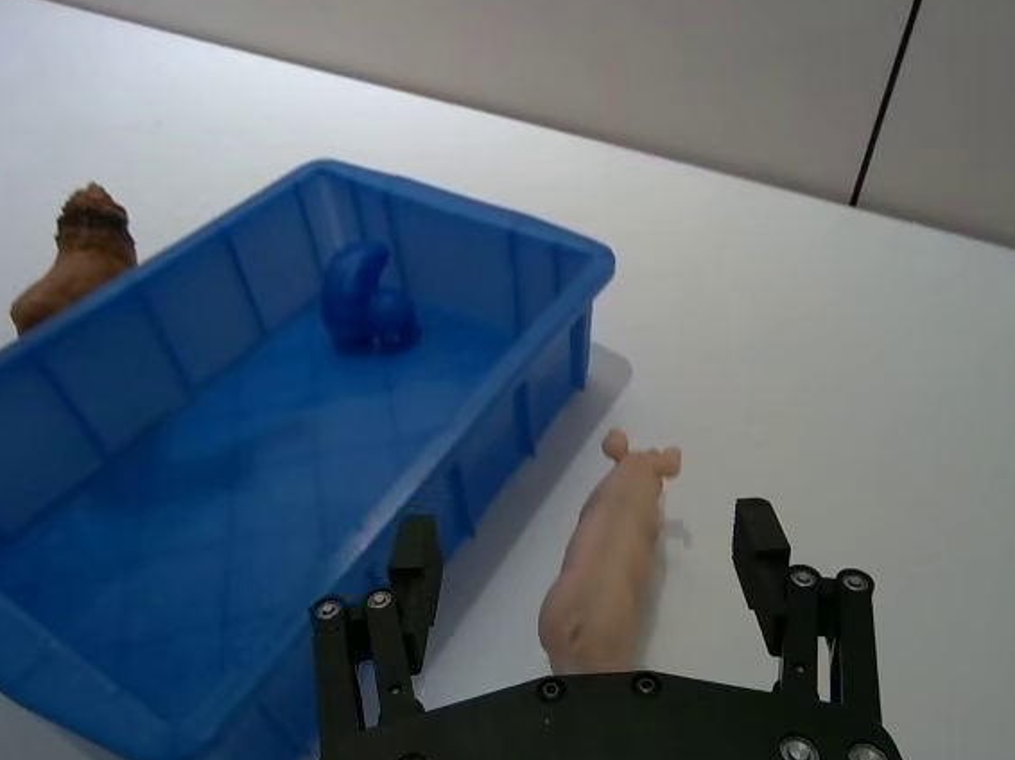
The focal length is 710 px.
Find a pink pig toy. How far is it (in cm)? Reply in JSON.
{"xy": [590, 610], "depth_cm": 21.5}
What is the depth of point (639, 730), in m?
0.104
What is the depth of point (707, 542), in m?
0.288
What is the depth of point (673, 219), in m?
0.458
